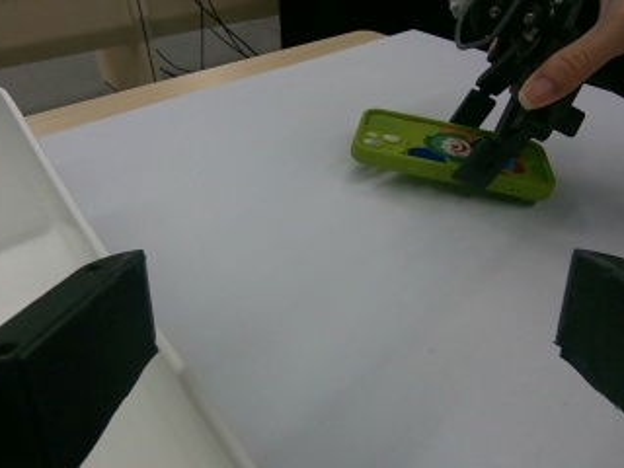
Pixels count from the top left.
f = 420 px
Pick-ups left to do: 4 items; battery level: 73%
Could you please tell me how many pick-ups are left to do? There are 4 items left to pick up.
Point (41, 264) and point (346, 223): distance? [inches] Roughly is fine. About 8 in, straight-line.
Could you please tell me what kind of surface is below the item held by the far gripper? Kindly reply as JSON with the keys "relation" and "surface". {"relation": "above", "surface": "white tabletop"}
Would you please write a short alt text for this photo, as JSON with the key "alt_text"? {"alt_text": "A hand-held black gripper grasping a green phone case with a cartoon design over a white table, with a white container at the left."}
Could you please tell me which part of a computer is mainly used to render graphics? The graphics processor (GPU).
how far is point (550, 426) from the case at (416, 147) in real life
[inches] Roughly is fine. roughly 8 in
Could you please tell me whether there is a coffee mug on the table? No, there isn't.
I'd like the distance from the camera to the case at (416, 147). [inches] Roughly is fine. The case at (416, 147) sits about 13 in away.
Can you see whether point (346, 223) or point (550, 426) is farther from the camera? Point (346, 223), I'd say.
